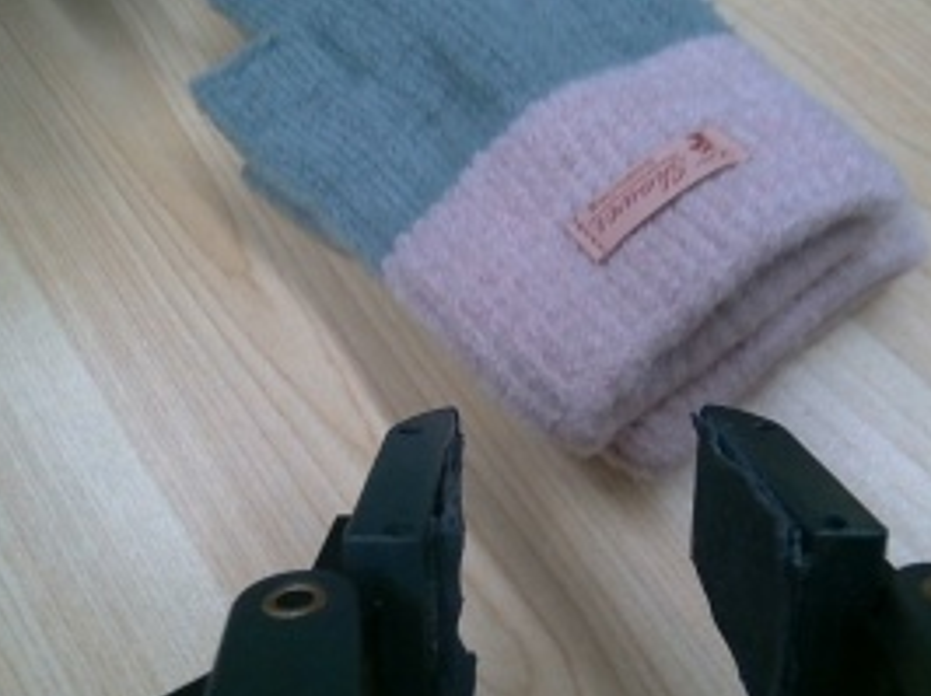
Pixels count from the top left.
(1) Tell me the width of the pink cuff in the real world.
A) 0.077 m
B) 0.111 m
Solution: A
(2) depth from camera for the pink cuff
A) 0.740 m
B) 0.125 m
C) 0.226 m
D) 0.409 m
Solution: B
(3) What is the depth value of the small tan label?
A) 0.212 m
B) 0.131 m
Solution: B
